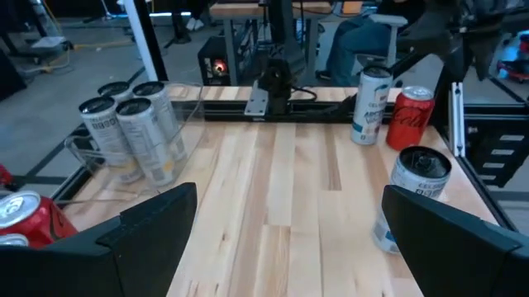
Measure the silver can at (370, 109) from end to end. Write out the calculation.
Physical size ≈ 16.0 cm
Edge pixels: (363, 144), (379, 66)
Size in pixels = √((379 - 363)² + (144 - 66)²) = 80 px
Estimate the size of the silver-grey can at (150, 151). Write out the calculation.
Physical size ≈ 16.2 cm
Edge pixels: (130, 99), (164, 185)
Size in pixels = √((164 - 130)² + (185 - 99)²) = 92 px
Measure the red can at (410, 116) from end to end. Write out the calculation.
Physical size ≈ 13.0 cm
Edge pixels: (399, 150), (420, 86)
Size in pixels = √((420 - 399)² + (150 - 86)²) = 67 px
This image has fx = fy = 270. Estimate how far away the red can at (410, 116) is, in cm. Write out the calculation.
Depth = focal length × physical size / size in pixels = 270 × 13.0 / 67 = 52.4 cm
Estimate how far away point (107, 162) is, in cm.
47.0
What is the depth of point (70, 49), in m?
3.70
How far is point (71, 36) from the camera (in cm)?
412.0
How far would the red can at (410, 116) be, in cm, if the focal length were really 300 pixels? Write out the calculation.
Depth = focal length × physical size / size in pixels = 300 × 13.0 / 67 = 58.2 cm
